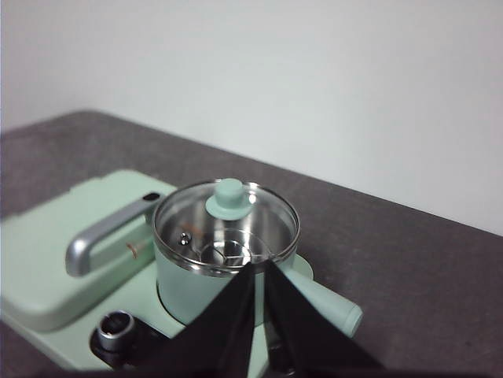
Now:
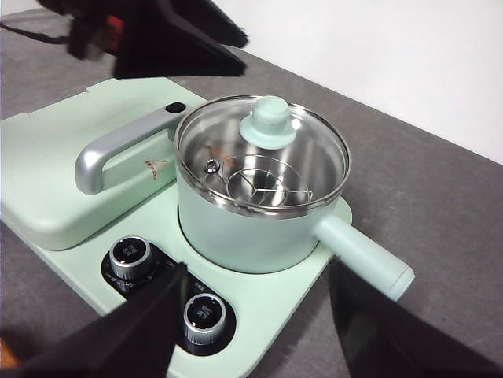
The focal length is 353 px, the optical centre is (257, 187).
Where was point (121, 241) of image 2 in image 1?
[107, 316]
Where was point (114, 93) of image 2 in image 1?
[96, 191]
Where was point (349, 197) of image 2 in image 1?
[312, 258]
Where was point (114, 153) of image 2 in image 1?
[99, 239]
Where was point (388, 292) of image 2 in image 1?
[342, 328]
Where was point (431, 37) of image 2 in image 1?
[360, 120]
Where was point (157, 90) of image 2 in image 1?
[134, 184]
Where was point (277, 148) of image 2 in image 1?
[238, 218]
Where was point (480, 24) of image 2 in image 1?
[395, 107]
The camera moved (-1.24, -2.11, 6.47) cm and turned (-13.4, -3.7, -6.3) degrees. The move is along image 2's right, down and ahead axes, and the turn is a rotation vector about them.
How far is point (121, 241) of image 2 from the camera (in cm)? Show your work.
In image 1: (107, 316)
Lens distortion: small
With the camera's turn undone = (107, 316) rotated by (13.4, 3.7, 6.3) degrees = (132, 212)
Shift in y = 212 - 241 = -29 px
Pixels from centre = 212 - 187 = 25 px
Depth = (focal length * move down - pixels from centre * move ahead) / shift = (353 * (-2.11) - 25 * 6.47) / (-29) = (-744.83 - 161.75) / (-29) = -906.58 / (-29) = 31.3 cm
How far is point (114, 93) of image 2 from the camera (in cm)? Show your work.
In image 1: (96, 191)
Lens distortion: small
With the camera's turn undone = (96, 191) rotated by (13.4, 3.7, 6.3) degrees = (123, 92)
Shift in x = 123 - 114 = 9 px, too small to triangulate
Depth by eye ≈ 45.0 cm
